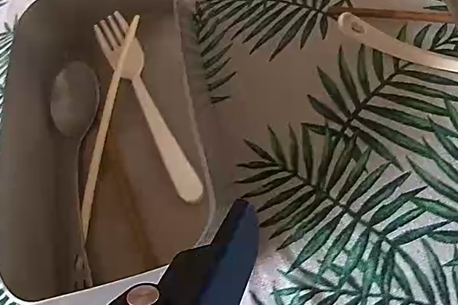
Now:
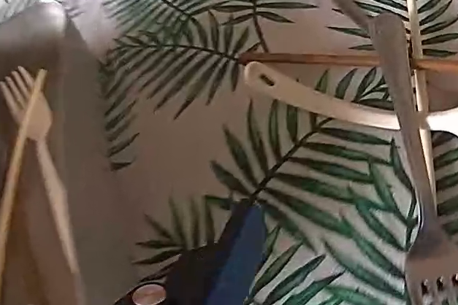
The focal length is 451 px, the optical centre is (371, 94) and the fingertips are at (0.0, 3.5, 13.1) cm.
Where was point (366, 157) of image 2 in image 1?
[442, 94]
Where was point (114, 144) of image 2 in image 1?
[211, 81]
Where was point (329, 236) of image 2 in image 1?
[414, 156]
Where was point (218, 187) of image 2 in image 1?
[314, 116]
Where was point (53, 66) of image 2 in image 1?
[156, 9]
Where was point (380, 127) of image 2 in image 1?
[454, 71]
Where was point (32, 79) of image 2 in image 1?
[126, 24]
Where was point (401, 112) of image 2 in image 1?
out of view
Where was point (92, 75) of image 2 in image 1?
[188, 21]
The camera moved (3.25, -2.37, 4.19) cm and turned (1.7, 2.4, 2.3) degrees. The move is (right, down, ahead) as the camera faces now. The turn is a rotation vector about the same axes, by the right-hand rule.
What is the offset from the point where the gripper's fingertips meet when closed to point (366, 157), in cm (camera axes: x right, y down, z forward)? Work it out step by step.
Match in image 1: (442, 94)
Lens distortion: small
With the camera's turn undone = (442, 94) rotated by (-1.7, -2.4, -2.3) degrees = (423, 105)
Shift in x = 423 - 366 = 57 px
Pixels from centre = 423 - 371 = 52 px
Depth = (focal length × move right - pixels from centre × move ahead) / shift = (451 × 3.25 - 52 × 4.19) / 57 = (1465.75 - 217.88) / 57 = 1247.87 / 57 = 21.9 cm
Right of the camera = (x - centre x) × depth / focal length = (366 - 371) × 21.9 / 451 = -0.2 cm
Down from the camera = (y - centre y) × depth / focal length = (157 - 94) × 21.9 / 451 = 3.1 cm
From the fingertips = (right, down, depth) - fingertips = (-0.2, 3.1, 21.9) - (0.0, 3.5, 13.1) = (-0.2, -0.4, 8.8) cm
Between the fingers? no
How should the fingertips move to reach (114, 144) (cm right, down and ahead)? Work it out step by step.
Match in image 1: (211, 81)
Lens distortion: too large to triangulate
Depth ≈ 21.8 cm
Right of the camera ≈ -14.1 cm
Down from the camera ≈ 2.8 cm
From the fingertips = (right, down, depth) - fingertips = (-14.1, 2.8, 21.8) - (0.0, 3.5, 13.1) = (-14.1, -0.7, 8.7) cm
Between the fingers? no
